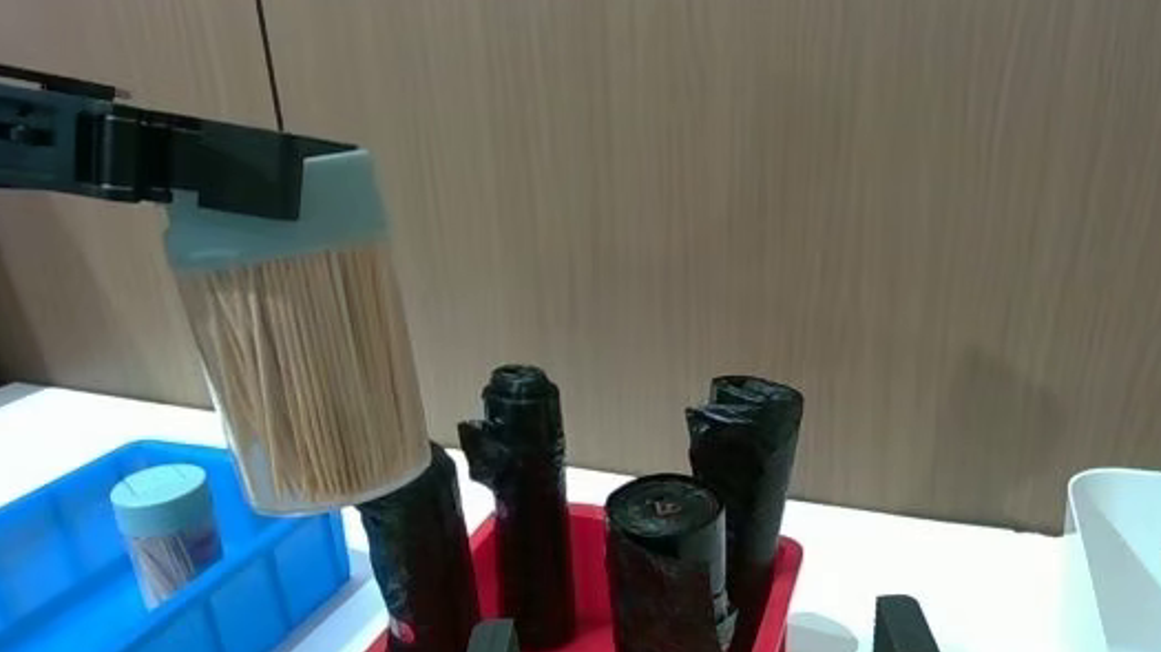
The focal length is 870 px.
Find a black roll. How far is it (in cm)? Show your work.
Position in the image: (419, 538)
Opposite edges: (381, 591), (472, 576)
Size in the image = sqrt((472 - 381)**2 + (591 - 576)**2) = 92 px
Real size ~ 3.8 cm
Distance = focal length * real size / size in the image = 870 * 3.8 / 92 = 35.9 cm
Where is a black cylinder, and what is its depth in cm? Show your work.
Position in the image: (673, 619)
Opposite edges: (616, 649), (728, 640)
Size in the image = sqrt((728 - 616)**2 + (649 - 640)**2) = 112 px
Real size ~ 4.3 cm
Distance = focal length * real size / size in the image = 870 * 4.3 / 112 = 33.4 cm
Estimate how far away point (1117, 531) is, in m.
0.448
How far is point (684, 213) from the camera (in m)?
0.596
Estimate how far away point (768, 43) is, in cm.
54.0
